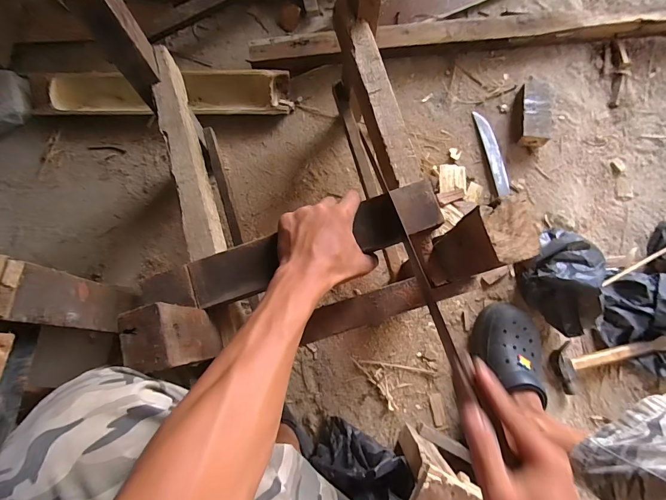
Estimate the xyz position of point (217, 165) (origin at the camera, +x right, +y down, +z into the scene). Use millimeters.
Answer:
(-227, -167, 698)

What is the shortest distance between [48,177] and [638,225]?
4.323 ft

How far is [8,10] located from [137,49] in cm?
77.2

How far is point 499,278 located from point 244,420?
0.61m

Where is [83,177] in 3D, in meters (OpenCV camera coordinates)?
(-0.562, -0.163, 0.800)

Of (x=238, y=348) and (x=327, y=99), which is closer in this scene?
(x=238, y=348)

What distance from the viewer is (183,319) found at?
340 millimetres

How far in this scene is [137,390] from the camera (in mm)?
255

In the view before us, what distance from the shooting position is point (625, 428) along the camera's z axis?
47.3 centimetres

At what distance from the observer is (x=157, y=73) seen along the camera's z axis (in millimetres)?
516

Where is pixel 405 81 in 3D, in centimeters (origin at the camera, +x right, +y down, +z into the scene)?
(16.8, -39.3, 82.5)

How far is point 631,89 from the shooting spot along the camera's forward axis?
823 mm

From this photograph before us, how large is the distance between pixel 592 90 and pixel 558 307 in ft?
1.75

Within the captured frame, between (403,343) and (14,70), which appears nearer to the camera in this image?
(403,343)

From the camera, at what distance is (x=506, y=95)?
31.20 inches

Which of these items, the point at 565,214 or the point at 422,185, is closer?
the point at 422,185

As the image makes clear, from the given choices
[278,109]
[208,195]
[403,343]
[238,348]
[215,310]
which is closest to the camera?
[238,348]

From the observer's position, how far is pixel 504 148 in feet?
2.53

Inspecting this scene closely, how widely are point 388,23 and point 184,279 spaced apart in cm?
76.2

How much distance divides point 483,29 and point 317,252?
28.06 inches

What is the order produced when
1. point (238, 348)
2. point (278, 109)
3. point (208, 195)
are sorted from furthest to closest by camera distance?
point (278, 109) → point (208, 195) → point (238, 348)

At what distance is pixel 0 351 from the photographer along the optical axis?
0.35 m

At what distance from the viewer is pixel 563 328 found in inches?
25.92
